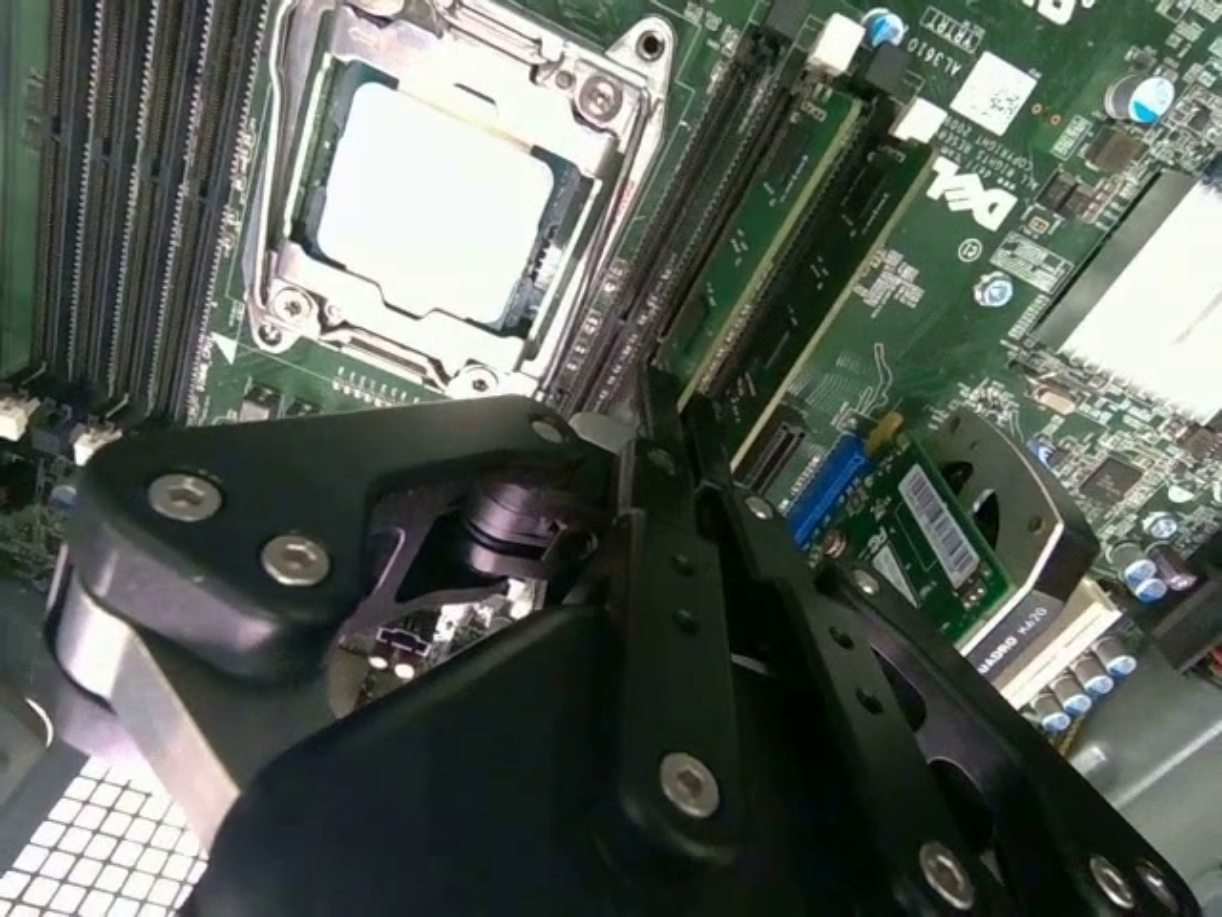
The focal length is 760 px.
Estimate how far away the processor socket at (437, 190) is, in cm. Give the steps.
Physical size ≈ 7.8 cm
Edges: (264, 167), (625, 217)
Size in pixels = √((625 − 264)² + (217 − 167)²) = 364 px
Depth = focal length × physical size / size in pixels = 760 × 7.8 / 364 = 16.3 cm
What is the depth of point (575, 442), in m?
0.12
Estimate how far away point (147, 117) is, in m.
0.16
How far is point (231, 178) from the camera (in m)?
0.16
